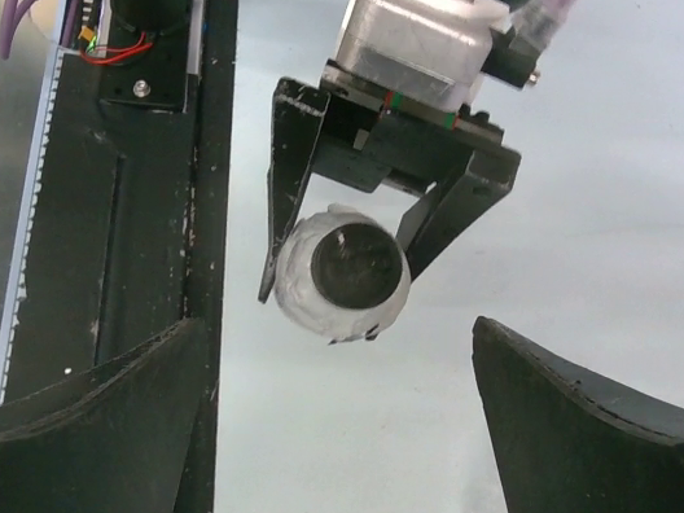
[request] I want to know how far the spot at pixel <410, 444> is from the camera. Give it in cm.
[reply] About 41.3 centimetres.
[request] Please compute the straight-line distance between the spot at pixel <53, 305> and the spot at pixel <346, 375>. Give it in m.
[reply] About 0.236 metres.
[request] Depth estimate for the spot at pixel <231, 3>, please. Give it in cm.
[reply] About 51.6 centimetres.
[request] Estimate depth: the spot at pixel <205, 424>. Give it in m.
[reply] About 0.393 metres.
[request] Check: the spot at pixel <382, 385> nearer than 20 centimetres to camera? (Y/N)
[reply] N.
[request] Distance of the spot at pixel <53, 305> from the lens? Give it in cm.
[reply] About 38.5 centimetres.
